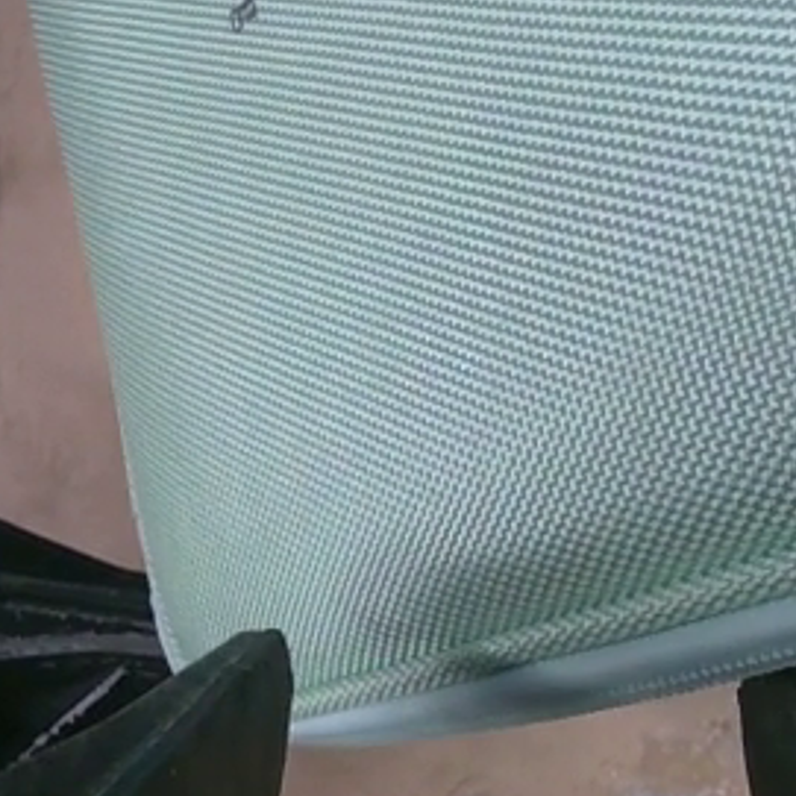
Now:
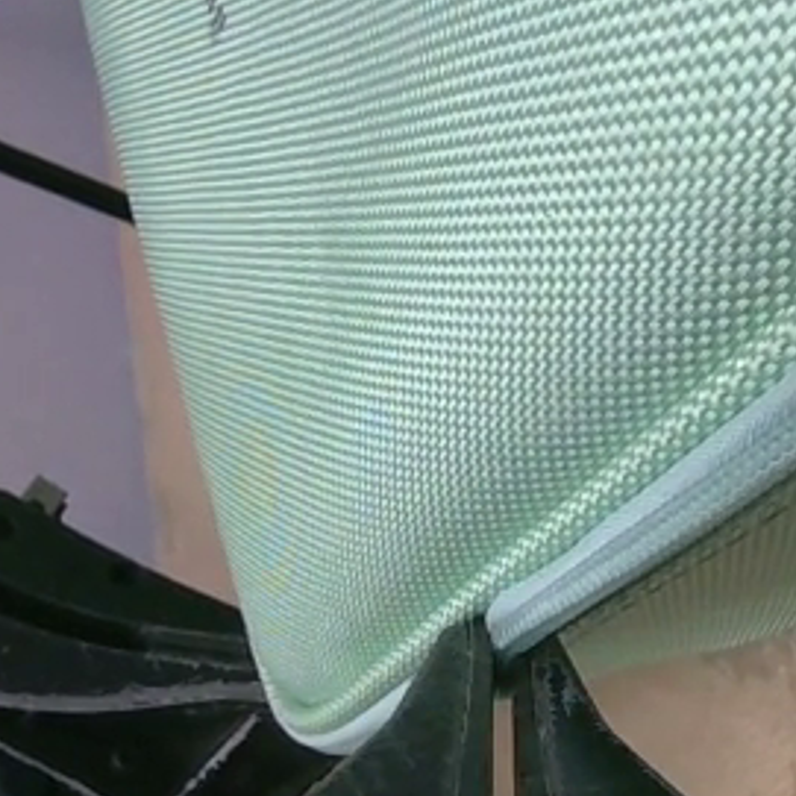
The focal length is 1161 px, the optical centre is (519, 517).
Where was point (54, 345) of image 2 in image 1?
out of view
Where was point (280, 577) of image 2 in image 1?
[223, 548]
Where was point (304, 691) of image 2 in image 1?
hidden
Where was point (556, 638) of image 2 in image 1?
on the gripper
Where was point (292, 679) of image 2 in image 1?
hidden
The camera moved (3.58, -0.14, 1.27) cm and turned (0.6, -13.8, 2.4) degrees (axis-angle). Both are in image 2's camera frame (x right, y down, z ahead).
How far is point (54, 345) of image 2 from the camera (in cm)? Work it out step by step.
In image 1: out of view, so can't triangulate
Depth ~ 69.7 cm
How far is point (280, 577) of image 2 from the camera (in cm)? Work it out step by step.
In image 1: (223, 548)
Lens distortion: small
Corrected for the turn = (223, 548) rotated by (-0.6, 13.8, -2.4) degrees = (510, 565)
Parallax in x = 510 - 280 = 230 px
Pixels from centre = 510 - 519 = -9 px
Depth = (focal length * move right - pixels from centre * move ahead) / parallax = (1161 * 3.58 - (-9) * 1.27) / 230 = (4156.38 - (-11.43)) / 230 = 4167.81 / 230 = 18.1 cm
